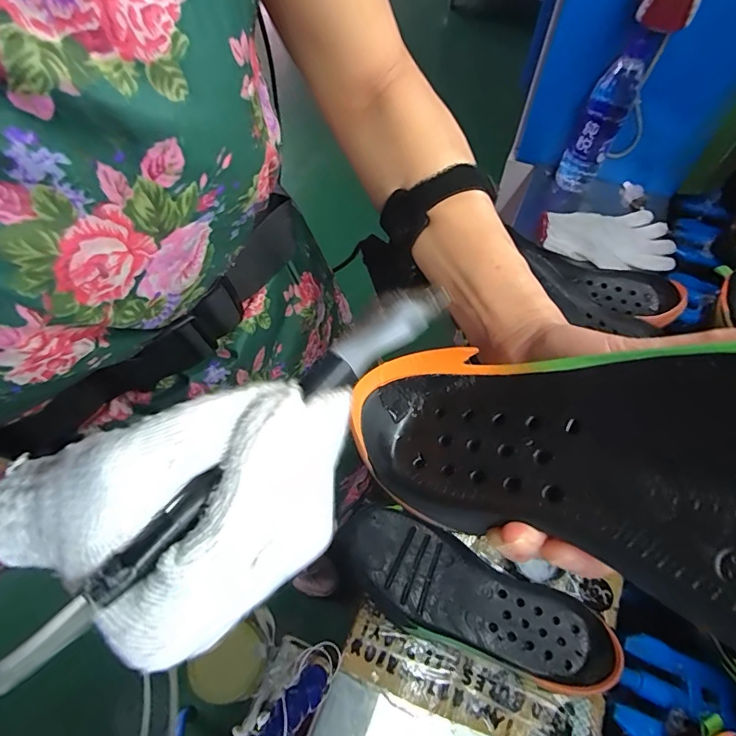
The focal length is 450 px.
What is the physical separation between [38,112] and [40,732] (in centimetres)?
138.9

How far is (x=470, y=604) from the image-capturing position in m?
0.450

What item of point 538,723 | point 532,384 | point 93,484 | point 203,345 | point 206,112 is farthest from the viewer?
point 538,723

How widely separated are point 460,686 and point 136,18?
1.724 feet

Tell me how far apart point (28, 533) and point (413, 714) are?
1.293ft

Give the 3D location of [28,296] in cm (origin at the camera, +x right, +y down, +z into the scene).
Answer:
(-11.8, -2.5, 15.8)

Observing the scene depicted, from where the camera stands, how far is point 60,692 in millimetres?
1092

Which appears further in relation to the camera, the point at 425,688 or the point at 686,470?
the point at 425,688

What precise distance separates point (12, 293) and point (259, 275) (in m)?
0.175

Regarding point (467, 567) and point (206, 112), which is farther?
point (467, 567)

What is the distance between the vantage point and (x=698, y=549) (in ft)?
0.485

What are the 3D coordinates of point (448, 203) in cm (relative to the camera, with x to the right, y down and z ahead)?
(4.9, -10.1, 27.9)

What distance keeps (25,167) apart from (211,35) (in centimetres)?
8.0

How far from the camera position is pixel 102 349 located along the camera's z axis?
209 mm

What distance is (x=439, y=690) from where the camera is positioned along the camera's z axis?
0.428 m

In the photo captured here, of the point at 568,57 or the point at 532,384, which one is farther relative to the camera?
the point at 568,57

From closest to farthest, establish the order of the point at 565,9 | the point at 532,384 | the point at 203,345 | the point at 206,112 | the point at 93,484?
1. the point at 93,484
2. the point at 206,112
3. the point at 532,384
4. the point at 203,345
5. the point at 565,9

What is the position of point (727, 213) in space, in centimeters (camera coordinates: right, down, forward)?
(63.8, -27.4, 80.6)

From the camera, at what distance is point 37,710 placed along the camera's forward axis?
1040 mm

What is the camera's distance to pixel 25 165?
0.143 meters

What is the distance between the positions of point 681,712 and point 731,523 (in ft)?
1.495

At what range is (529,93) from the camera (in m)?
0.787

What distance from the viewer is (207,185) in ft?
0.622
